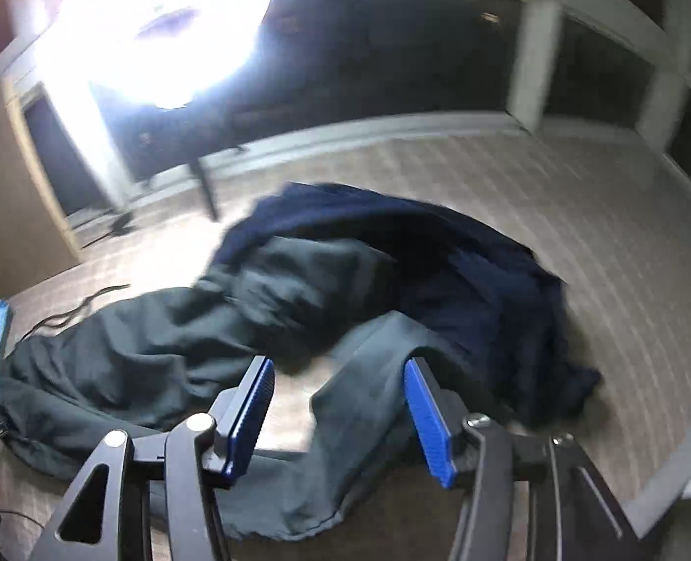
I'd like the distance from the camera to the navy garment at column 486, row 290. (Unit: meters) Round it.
Approximately 0.27 m.
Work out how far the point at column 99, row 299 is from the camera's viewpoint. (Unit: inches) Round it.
14 in, roughly.
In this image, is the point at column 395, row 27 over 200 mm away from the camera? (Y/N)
Y
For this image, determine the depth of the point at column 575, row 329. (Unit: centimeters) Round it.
The camera is 29 cm from the point at column 575, row 329.
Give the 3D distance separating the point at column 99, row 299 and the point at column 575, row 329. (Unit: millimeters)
Roughly 670 mm.
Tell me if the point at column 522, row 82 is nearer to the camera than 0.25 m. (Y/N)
N
